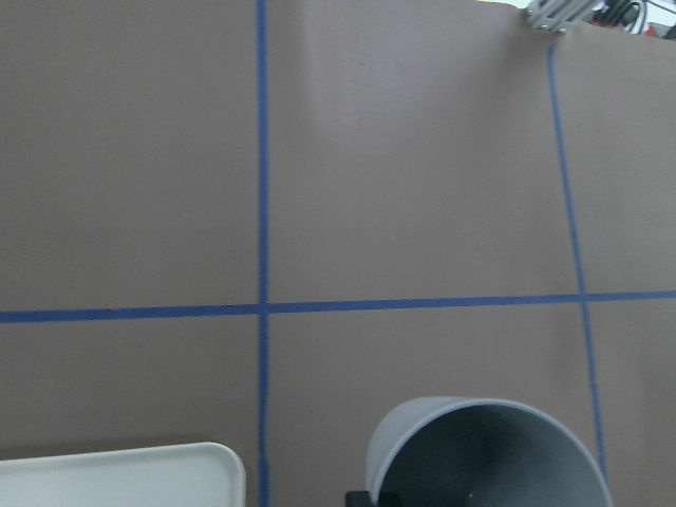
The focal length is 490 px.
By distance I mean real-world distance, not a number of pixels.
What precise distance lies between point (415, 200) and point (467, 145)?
0.361ft

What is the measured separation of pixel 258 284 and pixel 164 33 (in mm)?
276

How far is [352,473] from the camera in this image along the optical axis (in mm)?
484

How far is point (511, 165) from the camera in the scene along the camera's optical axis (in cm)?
63.0

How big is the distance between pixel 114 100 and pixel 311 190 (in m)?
0.210

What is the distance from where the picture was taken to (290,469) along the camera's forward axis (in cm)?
46.4

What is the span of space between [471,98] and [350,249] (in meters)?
0.269

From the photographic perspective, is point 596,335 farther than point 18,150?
Yes

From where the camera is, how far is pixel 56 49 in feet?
1.522

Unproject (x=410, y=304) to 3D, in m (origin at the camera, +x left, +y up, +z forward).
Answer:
(-0.079, -0.053, 0.542)

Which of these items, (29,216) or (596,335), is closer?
(29,216)

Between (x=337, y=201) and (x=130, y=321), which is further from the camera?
(x=337, y=201)

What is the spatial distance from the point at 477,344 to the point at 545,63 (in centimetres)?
41.1

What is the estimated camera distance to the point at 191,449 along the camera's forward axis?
0.433m

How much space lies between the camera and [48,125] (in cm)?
44.8

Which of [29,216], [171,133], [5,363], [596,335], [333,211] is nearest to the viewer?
[5,363]

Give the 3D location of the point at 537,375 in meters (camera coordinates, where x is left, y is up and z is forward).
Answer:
(-0.235, -0.141, 0.582)

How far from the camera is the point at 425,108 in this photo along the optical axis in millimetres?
600

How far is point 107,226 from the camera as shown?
449 millimetres

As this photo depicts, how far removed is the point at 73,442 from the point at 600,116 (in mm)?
756

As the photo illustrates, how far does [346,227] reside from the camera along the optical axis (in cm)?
53.3

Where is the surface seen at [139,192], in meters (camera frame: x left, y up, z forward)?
(0.188, 0.060, 0.465)

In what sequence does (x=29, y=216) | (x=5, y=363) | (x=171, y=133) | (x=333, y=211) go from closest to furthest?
(x=5, y=363), (x=29, y=216), (x=171, y=133), (x=333, y=211)
